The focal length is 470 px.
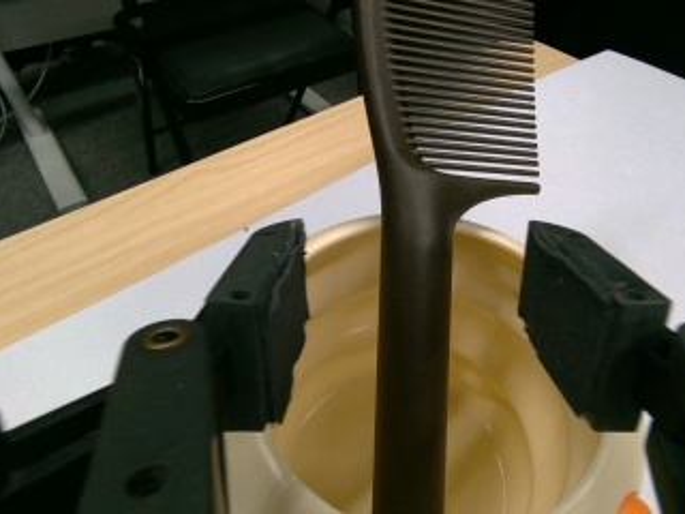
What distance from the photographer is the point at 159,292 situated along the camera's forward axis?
0.785 feet

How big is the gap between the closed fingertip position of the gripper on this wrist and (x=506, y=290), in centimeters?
4.2

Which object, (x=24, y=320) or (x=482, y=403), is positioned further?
(x=24, y=320)

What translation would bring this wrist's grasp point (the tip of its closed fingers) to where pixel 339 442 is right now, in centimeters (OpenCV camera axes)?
(-2.1, 6.8, 6.6)

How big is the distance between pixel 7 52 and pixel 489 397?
1548 millimetres

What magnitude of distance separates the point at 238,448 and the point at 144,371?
0.02 m

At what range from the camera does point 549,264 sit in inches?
3.52

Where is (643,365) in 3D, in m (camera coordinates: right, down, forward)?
(0.049, 0.018, 0.072)

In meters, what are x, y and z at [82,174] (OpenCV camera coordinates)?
(-0.705, -0.225, 1.328)

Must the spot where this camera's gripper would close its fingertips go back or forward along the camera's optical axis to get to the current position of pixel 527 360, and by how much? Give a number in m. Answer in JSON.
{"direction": "forward", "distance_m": 0.035}

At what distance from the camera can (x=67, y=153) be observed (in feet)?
4.55

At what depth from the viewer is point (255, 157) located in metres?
0.34

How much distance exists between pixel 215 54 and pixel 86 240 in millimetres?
706

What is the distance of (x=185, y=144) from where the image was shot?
36.12 inches

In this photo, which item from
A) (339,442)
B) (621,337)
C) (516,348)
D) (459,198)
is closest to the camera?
(621,337)

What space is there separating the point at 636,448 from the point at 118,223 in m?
0.30

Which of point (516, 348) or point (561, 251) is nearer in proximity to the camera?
point (561, 251)

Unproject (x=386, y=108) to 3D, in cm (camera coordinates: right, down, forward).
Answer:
(1.0, -3.3, 10.4)

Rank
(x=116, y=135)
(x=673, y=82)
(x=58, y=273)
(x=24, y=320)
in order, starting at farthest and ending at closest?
(x=116, y=135) → (x=673, y=82) → (x=58, y=273) → (x=24, y=320)

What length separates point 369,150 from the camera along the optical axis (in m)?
0.35

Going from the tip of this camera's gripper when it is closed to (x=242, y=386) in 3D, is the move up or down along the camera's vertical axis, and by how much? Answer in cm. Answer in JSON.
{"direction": "down", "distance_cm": 1.9}

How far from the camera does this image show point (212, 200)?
0.31 m

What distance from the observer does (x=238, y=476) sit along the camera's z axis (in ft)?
0.26

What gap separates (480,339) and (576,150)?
0.22 metres

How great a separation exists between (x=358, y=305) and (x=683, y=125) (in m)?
0.34

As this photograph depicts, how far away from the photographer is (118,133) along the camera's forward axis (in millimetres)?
1454
